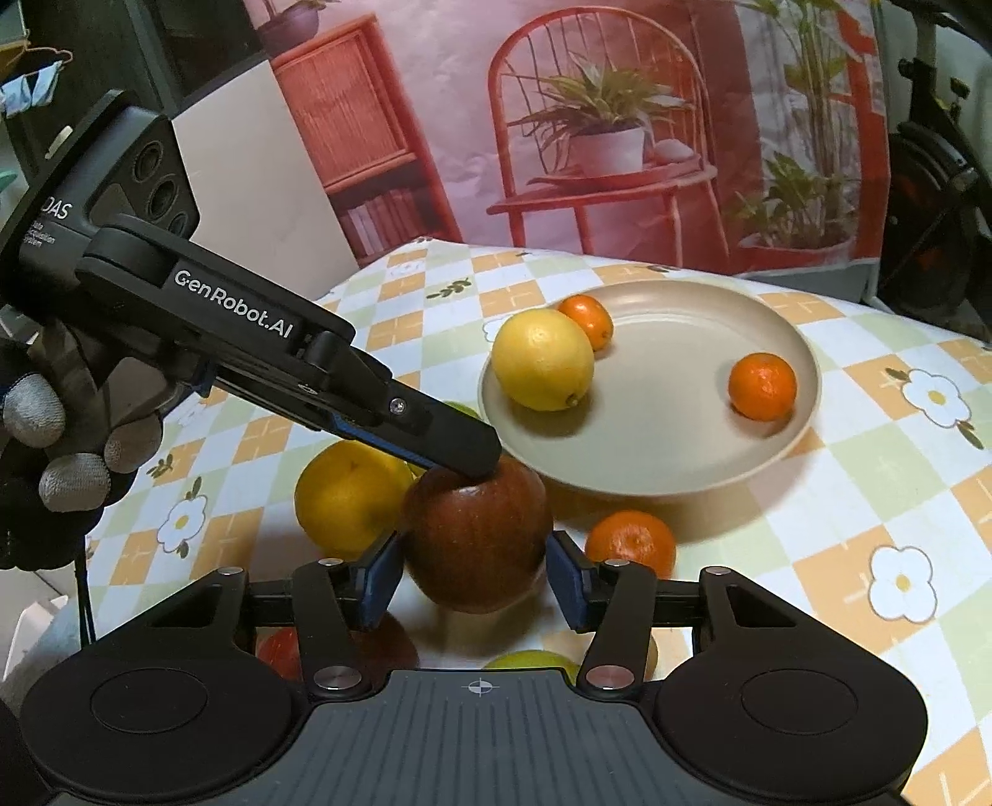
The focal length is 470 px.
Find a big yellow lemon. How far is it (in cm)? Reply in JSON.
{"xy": [543, 360], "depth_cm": 23.4}
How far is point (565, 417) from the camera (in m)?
0.259
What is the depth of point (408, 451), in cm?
13.9
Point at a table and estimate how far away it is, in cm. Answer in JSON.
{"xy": [868, 496], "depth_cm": 15.8}
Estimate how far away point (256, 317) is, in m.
0.099
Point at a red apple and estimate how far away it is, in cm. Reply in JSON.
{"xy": [478, 540], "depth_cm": 12.7}
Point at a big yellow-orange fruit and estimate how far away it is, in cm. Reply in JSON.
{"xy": [351, 503], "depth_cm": 19.8}
